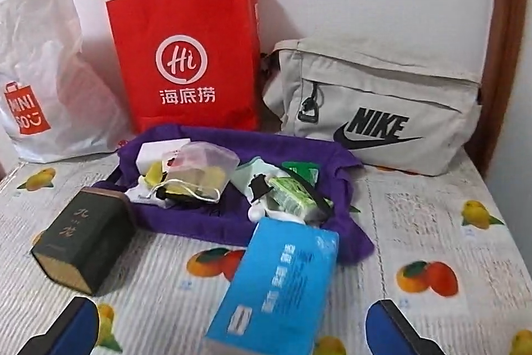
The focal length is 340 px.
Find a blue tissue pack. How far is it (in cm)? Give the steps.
Pixel: (273, 295)
Opposite edges: (228, 285), (323, 313)
Size in pixels = √((323 - 228)² + (313 - 285)²) = 99 px
Actual size ≈ 8.9 cm
Distance from the camera = focal length × actual size / size in pixels = 340 × 8.9 / 99 = 30.6 cm
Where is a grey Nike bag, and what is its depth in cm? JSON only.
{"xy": [370, 112], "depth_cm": 46.9}
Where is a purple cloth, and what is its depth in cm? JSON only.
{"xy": [182, 218], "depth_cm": 41.6}
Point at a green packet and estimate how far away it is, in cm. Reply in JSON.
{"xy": [295, 201], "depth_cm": 39.8}
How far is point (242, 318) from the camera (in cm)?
27.7
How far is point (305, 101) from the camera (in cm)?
50.5
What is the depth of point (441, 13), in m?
0.492
